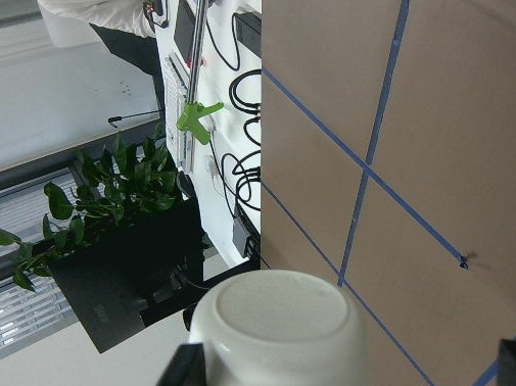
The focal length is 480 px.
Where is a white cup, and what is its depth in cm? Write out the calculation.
Pixel: (279, 332)
Endpoints: (204, 348), (365, 348)
Size in pixels = 365 − 204 = 161 px
Real size ≈ 5.0 cm
Depth = focal length × real size ÷ size in pixels = 480 × 5.0 ÷ 161 = 14.9 cm
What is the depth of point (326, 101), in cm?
58.4
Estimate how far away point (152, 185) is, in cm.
295.1
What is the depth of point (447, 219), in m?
0.483
